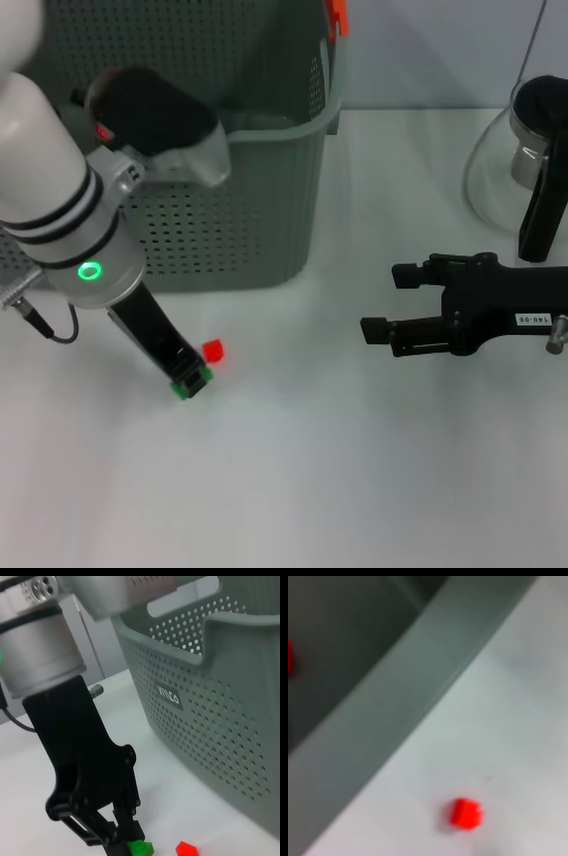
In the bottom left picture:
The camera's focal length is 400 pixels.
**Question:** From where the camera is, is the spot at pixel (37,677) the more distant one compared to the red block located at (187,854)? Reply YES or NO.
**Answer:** NO.

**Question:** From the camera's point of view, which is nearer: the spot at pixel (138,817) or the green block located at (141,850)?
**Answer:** green block located at (141,850)

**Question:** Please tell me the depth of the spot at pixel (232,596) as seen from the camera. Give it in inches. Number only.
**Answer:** 21.8

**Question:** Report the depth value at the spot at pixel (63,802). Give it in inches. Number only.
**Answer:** 12.0

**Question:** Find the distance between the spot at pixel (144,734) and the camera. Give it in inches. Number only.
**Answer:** 21.3

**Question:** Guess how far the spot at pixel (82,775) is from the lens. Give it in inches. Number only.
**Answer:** 11.9

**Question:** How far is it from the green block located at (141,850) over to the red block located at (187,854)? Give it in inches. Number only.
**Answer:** 1.5

